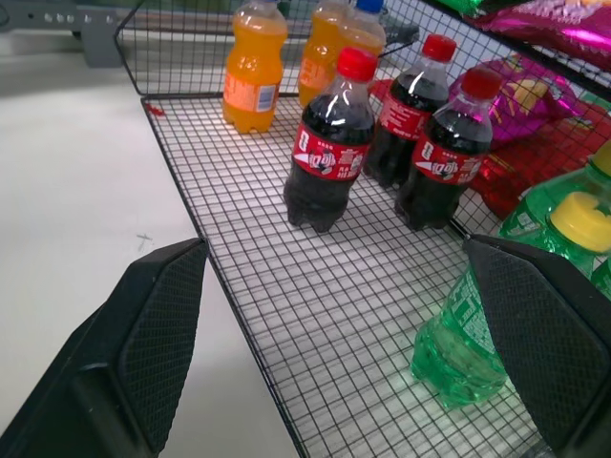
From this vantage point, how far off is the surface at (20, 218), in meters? 0.293 meters
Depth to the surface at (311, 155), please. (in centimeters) 30.5 centimeters
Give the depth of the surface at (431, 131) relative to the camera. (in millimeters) 335 millimeters
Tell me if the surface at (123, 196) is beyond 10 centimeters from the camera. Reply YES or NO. YES
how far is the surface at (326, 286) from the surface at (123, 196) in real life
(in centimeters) 19.7 centimeters
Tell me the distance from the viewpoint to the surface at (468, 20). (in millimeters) 174 millimeters
